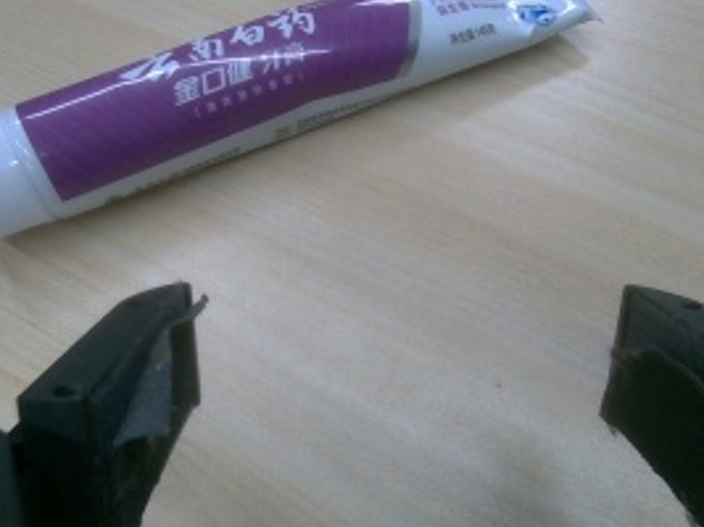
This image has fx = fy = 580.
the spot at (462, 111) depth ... 182 millimetres.
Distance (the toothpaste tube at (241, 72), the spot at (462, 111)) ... 71 millimetres.
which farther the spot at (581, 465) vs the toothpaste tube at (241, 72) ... The toothpaste tube at (241, 72).
